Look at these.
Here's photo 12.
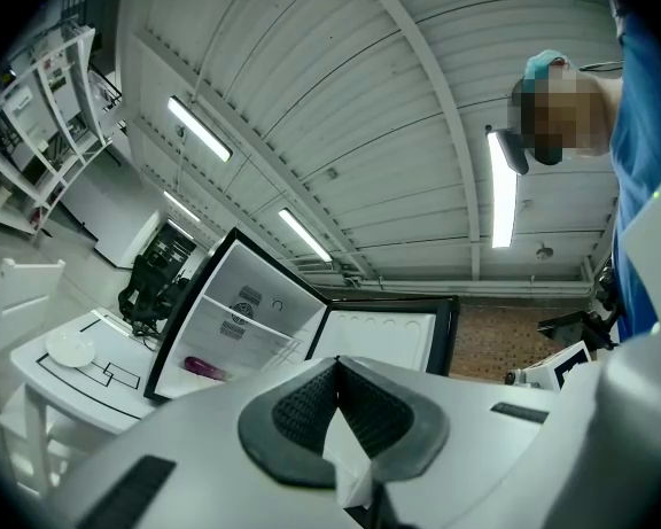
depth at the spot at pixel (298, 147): 191 centimeters
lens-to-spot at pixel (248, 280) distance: 62 centimeters
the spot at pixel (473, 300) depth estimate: 232 centimeters
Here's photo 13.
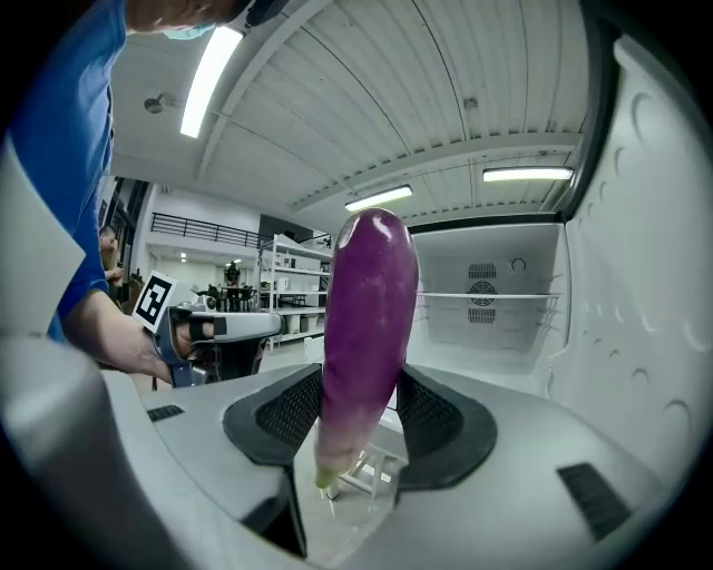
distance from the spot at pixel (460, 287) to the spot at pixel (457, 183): 289 centimeters
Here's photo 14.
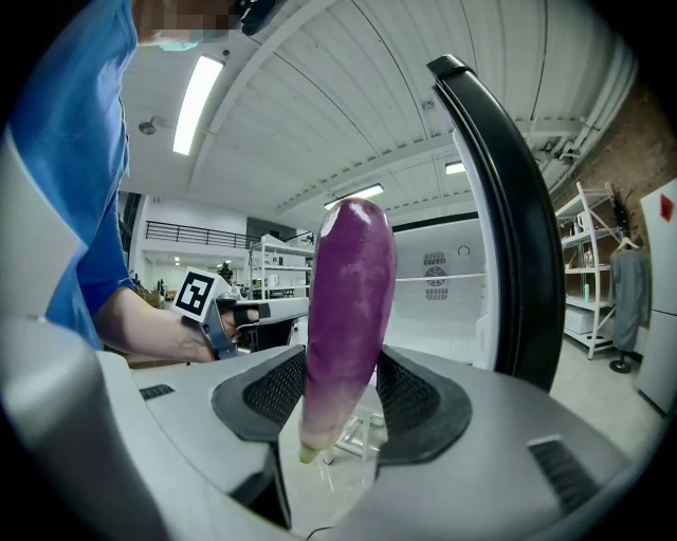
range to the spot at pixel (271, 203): 341 centimeters
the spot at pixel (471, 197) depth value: 290 centimeters
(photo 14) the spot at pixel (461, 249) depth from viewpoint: 55 centimeters
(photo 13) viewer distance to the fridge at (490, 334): 46 centimeters
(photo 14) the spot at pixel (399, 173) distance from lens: 254 centimeters
